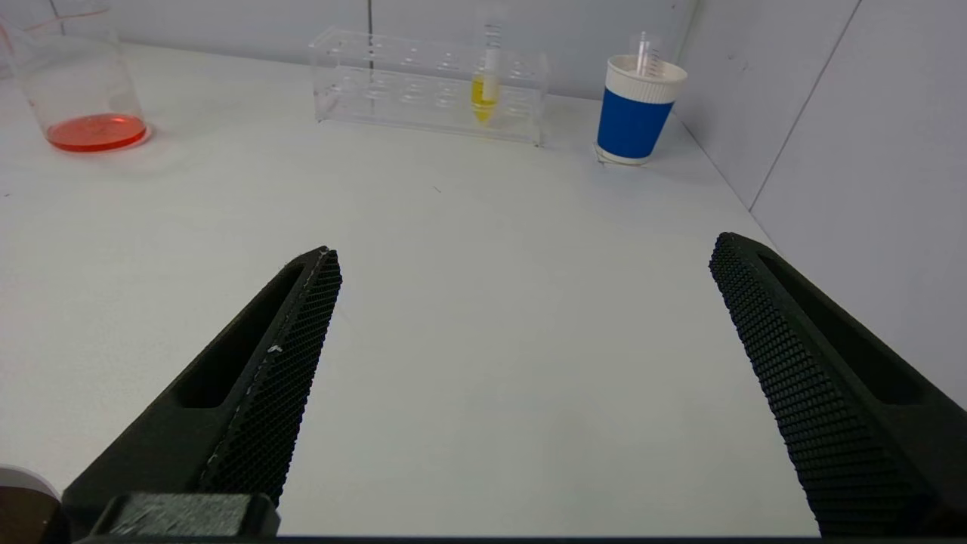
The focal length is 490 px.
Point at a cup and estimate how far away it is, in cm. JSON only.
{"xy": [639, 95], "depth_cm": 46.0}
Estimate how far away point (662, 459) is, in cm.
24.5
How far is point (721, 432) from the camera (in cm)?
26.2
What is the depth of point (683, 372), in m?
0.294
